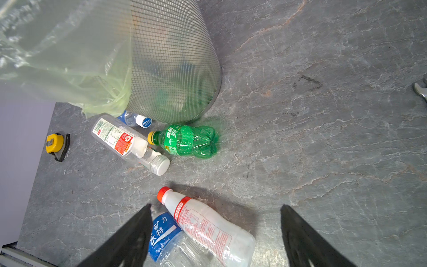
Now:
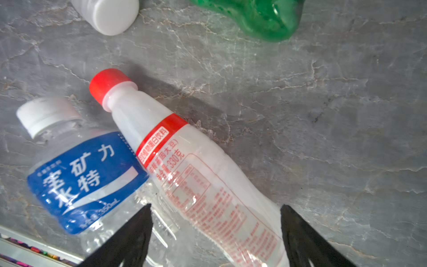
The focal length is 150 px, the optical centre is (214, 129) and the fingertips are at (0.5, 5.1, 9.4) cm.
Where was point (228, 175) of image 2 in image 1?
[205, 214]
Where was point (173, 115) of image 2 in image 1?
[185, 197]
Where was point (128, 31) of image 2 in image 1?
[167, 170]
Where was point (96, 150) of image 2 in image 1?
[160, 219]
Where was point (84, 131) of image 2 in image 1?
[156, 214]
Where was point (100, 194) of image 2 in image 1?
[163, 236]
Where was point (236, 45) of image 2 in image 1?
[204, 159]
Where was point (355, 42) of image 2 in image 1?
[246, 140]
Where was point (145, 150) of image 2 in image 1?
[176, 213]
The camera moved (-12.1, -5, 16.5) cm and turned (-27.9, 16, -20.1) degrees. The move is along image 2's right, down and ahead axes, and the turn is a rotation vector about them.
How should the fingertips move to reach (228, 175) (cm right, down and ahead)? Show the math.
Match in image 1: (205, 214)
Lens distortion: small
With the camera's turn undone = (205, 214) rotated by (27.9, -16, 20.1) degrees = (150, 122)
Disparity in x = 150 - 228 = -78 px
Pixels from centre = 150 - 214 = -64 px
Depth = (focal length × move right - pixels from centre × move ahead) / disparity = (150 × (-12.1) - (-64) × 16.5) / (-78) = (-1815 - (-1056)) / (-78) = -759 / (-78) = 9.7 cm
Right of the camera ≈ 0.9 cm
Down from the camera ≈ 2.8 cm
Offset = (right, down, depth) - fingertips = (0.9, 2.8, 9.7) - (0.5, 5.1, 9.4) = (0.4, -2.3, 0.3) cm
Would closing now pinch that exact spot? no
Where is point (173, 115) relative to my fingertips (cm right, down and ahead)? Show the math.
Match in image 1: (185, 197)
Lens distortion: small
With the camera's turn undone = (185, 197) rotated by (27.9, -16, 20.1) degrees = (132, 102)
Disparity in x = 132 - 173 = -41 px
Pixels from centre = 132 - 214 = -82 px
Depth = (focal length × move right - pixels from centre × move ahead) / disparity = (150 × (-12.1) - (-82) × 16.5) / (-41) = (-1815 - (-1353)) / (-41) = -462 / (-41) = 11.3 cm
Right of the camera = (x - centre x) × depth / focal length = (173 - 214) × 11.3 / 150 = -3.1 cm
Down from the camera = (y - centre y) × depth / focal length = (115 - 129) × 11.3 / 150 = -1.1 cm
Offset = (right, down, depth) - fingertips = (-3.1, -1.1, 11.3) - (0.5, 5.1, 9.4) = (-3.6, -6.2, 1.9) cm
Would closing now pinch that exact spot? no
